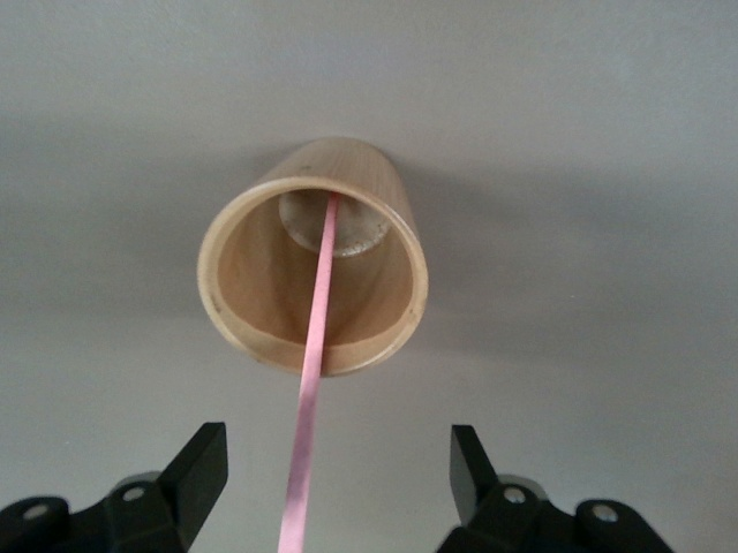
Estimate the distance from the camera to the surface at (536,173). (Unit: centimetres)
26.8 centimeters
Point to the chopstick, then give the depth in centimetres. Answer "none" if you can't see it.
(314,380), 16.9 centimeters
Can you tell if the surface at (378,527) is more than 30 centimeters away from the camera?
yes
